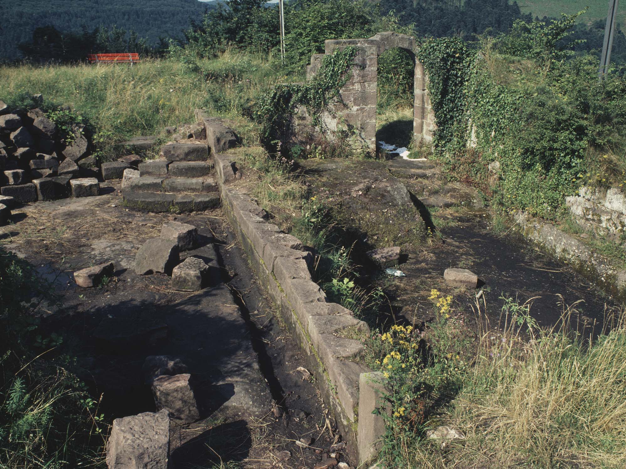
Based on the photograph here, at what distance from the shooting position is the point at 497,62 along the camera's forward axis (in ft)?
33.8

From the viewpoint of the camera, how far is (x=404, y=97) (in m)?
15.7

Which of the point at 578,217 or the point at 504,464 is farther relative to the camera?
the point at 578,217

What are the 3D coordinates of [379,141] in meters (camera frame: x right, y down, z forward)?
(1.79, -2.52, 13.32)

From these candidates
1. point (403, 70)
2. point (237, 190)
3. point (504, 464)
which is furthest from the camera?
point (403, 70)

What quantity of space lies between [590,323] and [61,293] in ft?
18.7

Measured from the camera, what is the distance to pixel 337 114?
34.6 feet

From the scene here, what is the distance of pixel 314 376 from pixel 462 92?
8967mm

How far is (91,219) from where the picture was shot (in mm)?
6733

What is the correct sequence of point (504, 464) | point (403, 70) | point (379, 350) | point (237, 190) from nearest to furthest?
point (504, 464) < point (379, 350) < point (237, 190) < point (403, 70)

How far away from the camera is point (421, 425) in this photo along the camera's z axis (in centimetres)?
275

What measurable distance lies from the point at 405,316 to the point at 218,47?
15.5 meters

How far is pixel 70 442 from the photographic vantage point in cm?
267

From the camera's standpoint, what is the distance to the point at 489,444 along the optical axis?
2.69m

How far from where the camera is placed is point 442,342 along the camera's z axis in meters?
4.12

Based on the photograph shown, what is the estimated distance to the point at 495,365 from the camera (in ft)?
11.0

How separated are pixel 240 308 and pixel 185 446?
187 centimetres

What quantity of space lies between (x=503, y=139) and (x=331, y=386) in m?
7.56

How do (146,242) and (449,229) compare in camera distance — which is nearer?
(146,242)

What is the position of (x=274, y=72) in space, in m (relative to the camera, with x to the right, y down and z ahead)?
(-0.99, -4.14, 12.60)

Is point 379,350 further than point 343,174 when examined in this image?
No

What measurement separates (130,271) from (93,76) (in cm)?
867

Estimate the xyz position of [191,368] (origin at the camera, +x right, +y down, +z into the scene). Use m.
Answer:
(-0.91, 1.00, 3.68)
